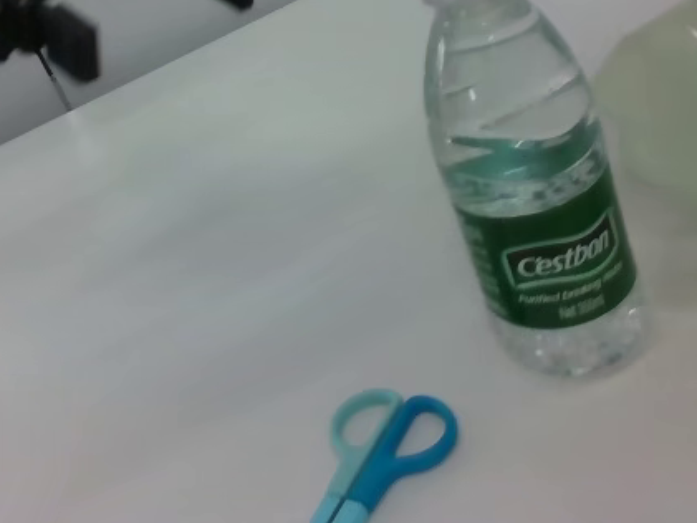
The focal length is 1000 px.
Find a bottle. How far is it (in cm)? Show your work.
Position in the image: (533, 212)
Edge pixels: (438, 173), (600, 123)
Size in the image = sqrt((600 - 438)^2 + (173 - 123)^2) = 170 px
Actual size: about 5.9 cm
Distance from the camera = focal length * actual size / size in the image = 1000 * 5.9 / 170 = 34.7 cm
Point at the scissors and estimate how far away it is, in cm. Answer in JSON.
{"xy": [384, 459], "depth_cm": 38.0}
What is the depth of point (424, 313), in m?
0.453
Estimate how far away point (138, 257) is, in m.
0.587
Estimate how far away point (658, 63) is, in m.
0.474
